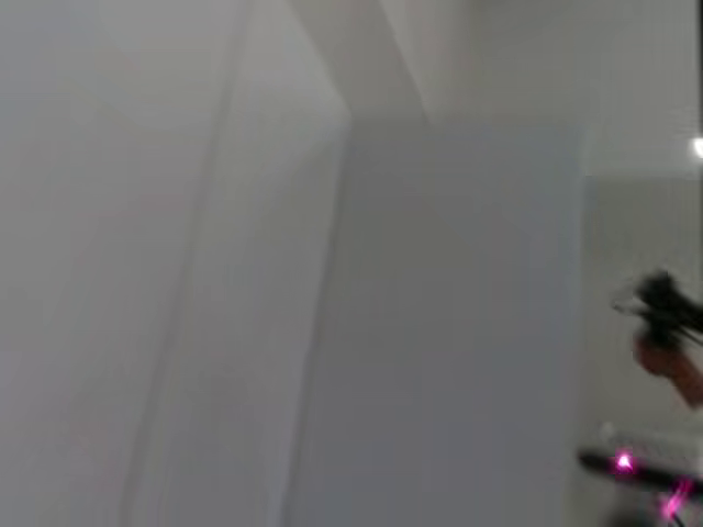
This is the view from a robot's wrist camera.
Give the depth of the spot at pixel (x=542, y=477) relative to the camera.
roughly 0.939 m
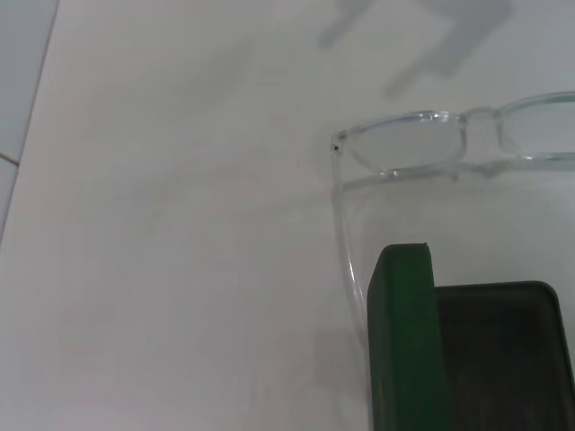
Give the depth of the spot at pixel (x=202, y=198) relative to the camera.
roughly 0.372 m
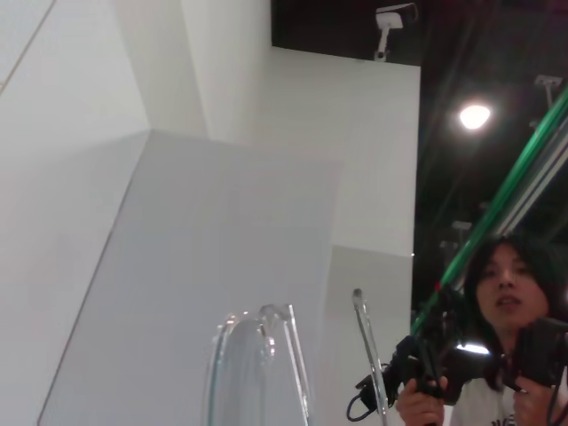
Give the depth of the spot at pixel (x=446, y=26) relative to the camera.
roughly 3.388 m
